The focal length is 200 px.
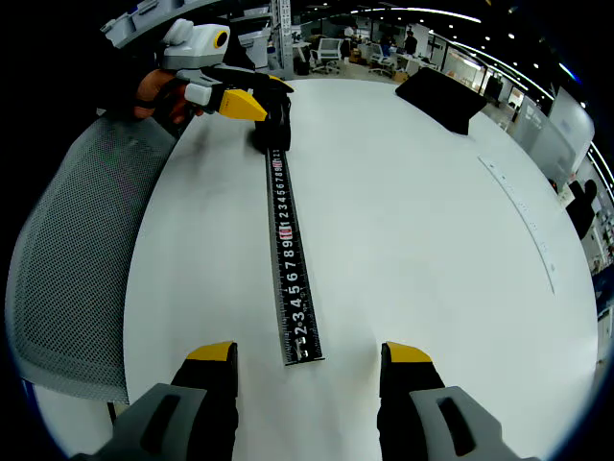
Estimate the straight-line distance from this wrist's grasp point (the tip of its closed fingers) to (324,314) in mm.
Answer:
24

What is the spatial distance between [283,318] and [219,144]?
0.277 m

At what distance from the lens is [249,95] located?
14.7 centimetres

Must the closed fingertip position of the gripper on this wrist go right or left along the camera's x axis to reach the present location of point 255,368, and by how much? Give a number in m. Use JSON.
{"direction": "left", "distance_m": 0.043}

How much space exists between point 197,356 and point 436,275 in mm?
192

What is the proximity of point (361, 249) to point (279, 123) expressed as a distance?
184 millimetres

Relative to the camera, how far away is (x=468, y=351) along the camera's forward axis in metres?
0.120

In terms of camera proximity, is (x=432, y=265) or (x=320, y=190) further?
(x=320, y=190)

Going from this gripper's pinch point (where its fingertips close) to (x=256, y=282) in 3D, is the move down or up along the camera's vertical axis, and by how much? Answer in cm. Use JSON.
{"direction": "up", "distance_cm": 3.0}

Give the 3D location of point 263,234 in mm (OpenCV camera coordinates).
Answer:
(-42, -8, 182)

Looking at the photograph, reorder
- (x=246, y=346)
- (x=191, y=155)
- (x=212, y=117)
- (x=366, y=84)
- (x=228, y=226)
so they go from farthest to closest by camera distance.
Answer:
(x=366, y=84) > (x=212, y=117) > (x=191, y=155) > (x=228, y=226) > (x=246, y=346)

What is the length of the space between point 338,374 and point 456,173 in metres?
0.294

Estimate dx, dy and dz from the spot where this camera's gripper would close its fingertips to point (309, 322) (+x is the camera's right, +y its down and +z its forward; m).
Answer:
(-0.004, -0.006, 0.013)

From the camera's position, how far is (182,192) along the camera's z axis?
218 millimetres

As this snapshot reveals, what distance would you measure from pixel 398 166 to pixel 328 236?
14.2 cm

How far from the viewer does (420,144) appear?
0.841ft

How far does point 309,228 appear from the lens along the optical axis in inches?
7.27

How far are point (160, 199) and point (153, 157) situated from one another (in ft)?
0.443

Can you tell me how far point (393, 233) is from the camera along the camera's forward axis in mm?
180

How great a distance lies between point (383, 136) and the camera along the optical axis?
0.264m

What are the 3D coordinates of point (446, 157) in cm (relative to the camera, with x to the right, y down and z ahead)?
(21.5, -13.4, 24.3)

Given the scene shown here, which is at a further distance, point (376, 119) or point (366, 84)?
point (366, 84)

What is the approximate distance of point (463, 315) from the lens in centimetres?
13.7

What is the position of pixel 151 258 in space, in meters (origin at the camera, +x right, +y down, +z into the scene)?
(-0.171, 0.016, 0.171)

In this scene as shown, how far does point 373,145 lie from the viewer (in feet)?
0.823

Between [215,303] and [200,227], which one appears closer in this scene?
[215,303]

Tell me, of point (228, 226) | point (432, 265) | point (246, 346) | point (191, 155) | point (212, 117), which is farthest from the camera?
point (212, 117)
